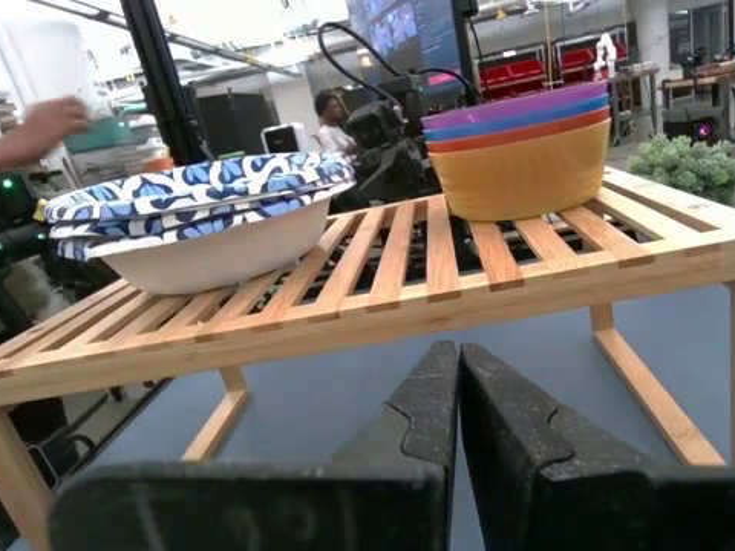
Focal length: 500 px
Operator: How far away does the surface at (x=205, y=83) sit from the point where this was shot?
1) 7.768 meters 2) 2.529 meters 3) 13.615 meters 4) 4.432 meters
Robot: 4
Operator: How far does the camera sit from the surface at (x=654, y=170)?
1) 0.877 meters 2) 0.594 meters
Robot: 2
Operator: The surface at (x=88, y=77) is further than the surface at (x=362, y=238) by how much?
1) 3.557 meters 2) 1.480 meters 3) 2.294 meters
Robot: 1
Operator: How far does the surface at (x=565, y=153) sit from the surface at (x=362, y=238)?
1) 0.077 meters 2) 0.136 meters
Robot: 2
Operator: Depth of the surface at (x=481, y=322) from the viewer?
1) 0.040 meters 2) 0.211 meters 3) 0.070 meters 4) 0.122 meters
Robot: 2
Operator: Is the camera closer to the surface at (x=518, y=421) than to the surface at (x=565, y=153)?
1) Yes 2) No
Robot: 1
